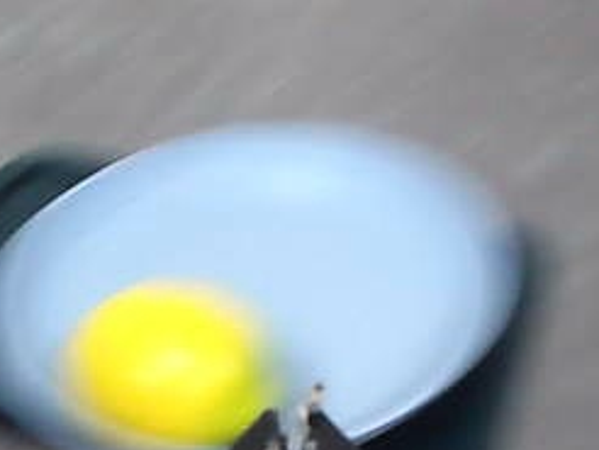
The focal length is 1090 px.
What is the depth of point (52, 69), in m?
0.630
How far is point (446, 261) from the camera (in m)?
0.444
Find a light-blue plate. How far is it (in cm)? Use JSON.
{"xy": [373, 256], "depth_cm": 46.0}
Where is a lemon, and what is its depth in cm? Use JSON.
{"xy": [166, 358], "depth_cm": 35.6}
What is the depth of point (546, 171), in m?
0.528
